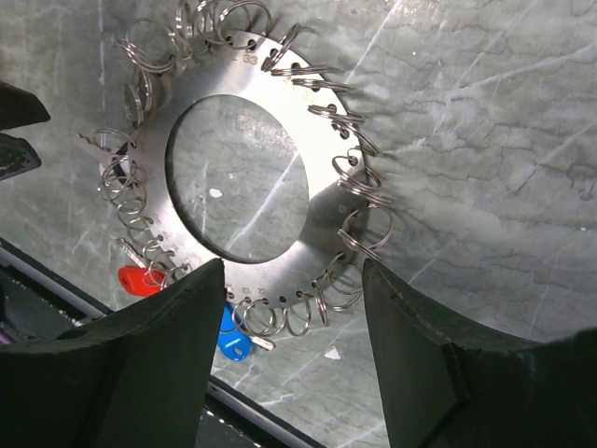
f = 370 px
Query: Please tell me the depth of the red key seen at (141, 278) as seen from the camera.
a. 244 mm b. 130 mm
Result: a. 244 mm
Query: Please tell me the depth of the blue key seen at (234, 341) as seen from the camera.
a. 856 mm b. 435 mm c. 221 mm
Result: c. 221 mm
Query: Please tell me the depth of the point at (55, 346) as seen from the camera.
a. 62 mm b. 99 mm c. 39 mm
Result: a. 62 mm
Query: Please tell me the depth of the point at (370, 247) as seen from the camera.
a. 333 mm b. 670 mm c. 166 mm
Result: c. 166 mm
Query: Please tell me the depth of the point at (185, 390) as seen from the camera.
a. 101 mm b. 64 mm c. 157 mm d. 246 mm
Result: a. 101 mm
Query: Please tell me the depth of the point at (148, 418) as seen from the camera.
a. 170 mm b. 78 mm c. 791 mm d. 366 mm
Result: b. 78 mm
